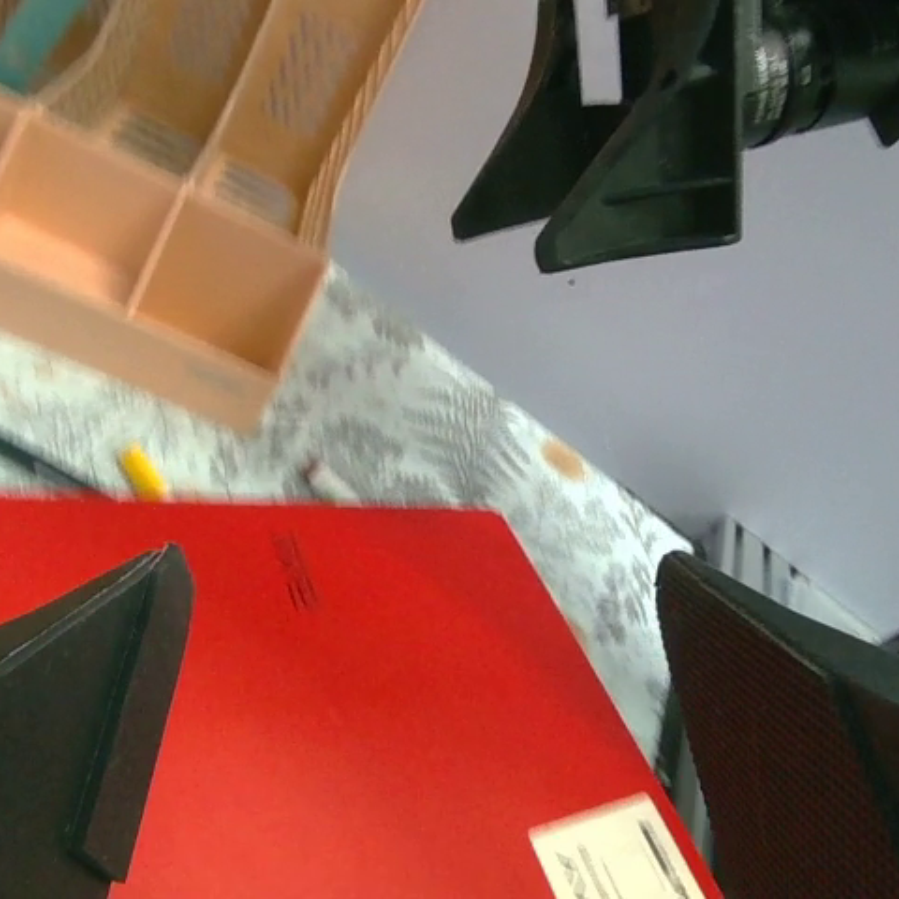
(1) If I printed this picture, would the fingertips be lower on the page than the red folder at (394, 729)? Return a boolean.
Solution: False.
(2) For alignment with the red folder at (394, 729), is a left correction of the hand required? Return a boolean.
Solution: true
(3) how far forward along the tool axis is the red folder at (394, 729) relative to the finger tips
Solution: That'd be 4.6 cm.
